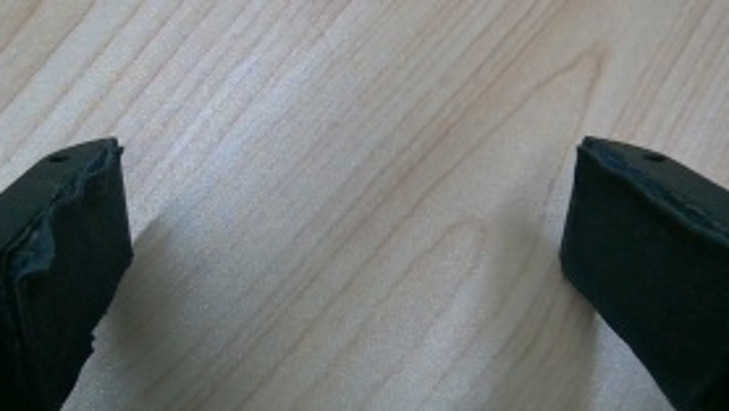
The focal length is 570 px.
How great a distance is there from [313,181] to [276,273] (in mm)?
19

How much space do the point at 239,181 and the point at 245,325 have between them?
2.7 cm

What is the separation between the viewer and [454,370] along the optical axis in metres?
0.10

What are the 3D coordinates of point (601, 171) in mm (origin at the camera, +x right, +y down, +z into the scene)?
(33, -5, 84)

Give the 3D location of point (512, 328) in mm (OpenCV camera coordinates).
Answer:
(25, 21, 100)

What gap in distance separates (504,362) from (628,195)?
1.38 inches

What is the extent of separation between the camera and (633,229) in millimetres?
79

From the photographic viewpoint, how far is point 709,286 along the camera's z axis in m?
0.07

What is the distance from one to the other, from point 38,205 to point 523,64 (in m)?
0.10

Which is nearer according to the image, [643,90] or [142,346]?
[142,346]

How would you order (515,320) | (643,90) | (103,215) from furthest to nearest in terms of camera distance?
(643,90), (515,320), (103,215)

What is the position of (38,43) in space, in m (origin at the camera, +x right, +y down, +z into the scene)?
(-0.069, -0.034, 0.113)

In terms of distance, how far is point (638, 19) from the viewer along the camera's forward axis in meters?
0.13

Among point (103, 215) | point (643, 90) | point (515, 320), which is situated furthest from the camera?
point (643, 90)

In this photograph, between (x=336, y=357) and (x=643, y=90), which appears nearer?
(x=336, y=357)

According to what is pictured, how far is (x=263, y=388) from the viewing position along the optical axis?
0.09m

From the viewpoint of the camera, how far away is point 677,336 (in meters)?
0.07

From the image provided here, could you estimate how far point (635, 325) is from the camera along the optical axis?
8.1 centimetres

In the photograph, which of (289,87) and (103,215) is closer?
(103,215)

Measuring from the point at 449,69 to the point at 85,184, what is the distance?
76mm

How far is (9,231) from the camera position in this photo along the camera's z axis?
2.35 inches

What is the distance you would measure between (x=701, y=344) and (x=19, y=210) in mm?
82

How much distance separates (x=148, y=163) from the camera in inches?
4.13
